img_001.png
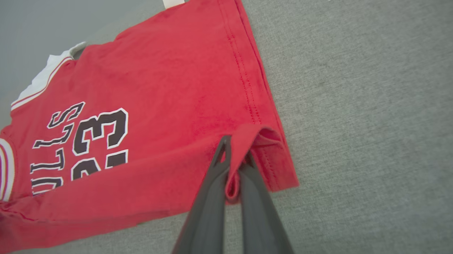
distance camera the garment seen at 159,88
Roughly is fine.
~0.18 m.
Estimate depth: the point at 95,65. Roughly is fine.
~0.22 m.
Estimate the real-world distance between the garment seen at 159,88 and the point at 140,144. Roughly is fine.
~0.06 m.
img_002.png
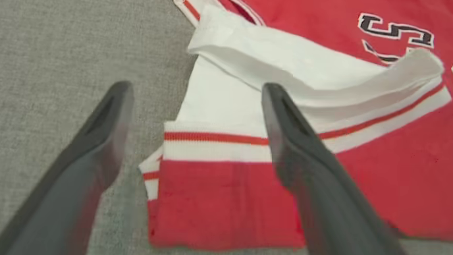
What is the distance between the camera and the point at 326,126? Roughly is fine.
~0.17 m.
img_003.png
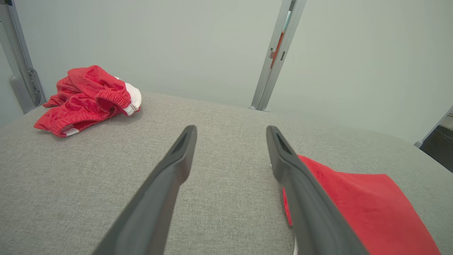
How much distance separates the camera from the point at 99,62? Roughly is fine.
~0.69 m.
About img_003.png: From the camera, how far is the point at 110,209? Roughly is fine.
~0.19 m.
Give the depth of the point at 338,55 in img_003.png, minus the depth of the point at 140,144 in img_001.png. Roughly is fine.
0.52 m.
